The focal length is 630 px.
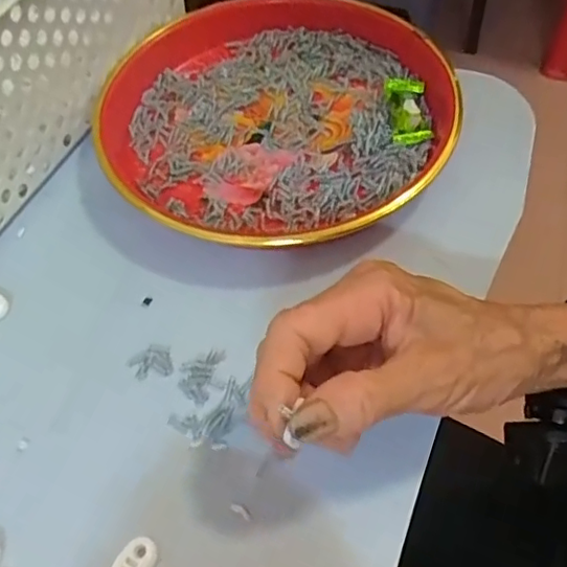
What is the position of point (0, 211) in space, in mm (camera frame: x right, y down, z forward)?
(-162, -41, 364)

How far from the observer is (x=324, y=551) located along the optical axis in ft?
0.866

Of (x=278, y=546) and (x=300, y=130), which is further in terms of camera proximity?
(x=300, y=130)

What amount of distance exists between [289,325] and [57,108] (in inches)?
9.07

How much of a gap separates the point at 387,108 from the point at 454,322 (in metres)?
0.195

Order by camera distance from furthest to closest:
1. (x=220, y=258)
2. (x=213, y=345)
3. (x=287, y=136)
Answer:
(x=287, y=136) → (x=220, y=258) → (x=213, y=345)

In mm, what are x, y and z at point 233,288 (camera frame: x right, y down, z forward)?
(-27, 3, 343)

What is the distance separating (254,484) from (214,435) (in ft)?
0.100

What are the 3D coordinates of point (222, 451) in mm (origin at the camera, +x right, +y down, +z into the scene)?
(-28, 77, 289)

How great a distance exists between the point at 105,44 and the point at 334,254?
205 mm

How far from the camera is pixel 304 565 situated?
10.25 inches

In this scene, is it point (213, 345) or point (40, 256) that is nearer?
point (213, 345)

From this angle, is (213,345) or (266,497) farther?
(213,345)

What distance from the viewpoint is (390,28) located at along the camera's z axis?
1.370 ft

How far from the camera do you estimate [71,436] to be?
11.78 inches

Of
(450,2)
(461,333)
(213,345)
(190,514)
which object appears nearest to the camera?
(461,333)

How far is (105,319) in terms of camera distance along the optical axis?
33.9cm

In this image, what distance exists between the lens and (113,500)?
0.914 ft

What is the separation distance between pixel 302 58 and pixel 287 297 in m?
0.191

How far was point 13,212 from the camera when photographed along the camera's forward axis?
0.372 m

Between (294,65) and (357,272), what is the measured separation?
228 mm

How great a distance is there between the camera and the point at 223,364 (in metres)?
0.315

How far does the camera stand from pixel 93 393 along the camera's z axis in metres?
0.312
